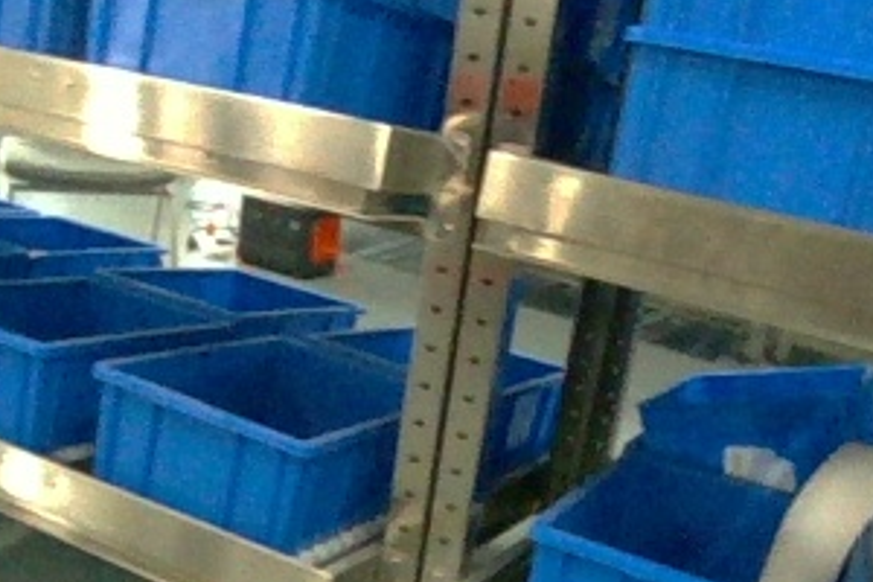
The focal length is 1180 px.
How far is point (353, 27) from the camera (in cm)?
138.3
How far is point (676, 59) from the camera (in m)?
1.163
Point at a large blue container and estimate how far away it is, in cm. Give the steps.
Pixel: (871, 149)
Endpoints: (800, 214), (825, 68)
Size in the image = √((825 − 800)² + (214 − 68)²) = 148 px
Physical size ≈ 13.9 cm
Distance from the camera = focal length × physical size / size in the image = 1180 × 13.9 / 148 = 110.8 cm
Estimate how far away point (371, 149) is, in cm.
129.5
